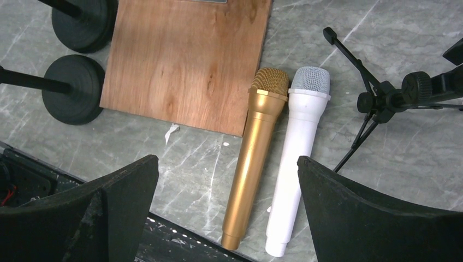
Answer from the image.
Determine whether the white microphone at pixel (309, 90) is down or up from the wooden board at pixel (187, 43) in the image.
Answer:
down
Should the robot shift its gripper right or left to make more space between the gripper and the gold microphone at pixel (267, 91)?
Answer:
left
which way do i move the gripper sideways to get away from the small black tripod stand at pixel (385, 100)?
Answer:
left
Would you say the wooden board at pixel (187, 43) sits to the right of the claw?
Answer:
no
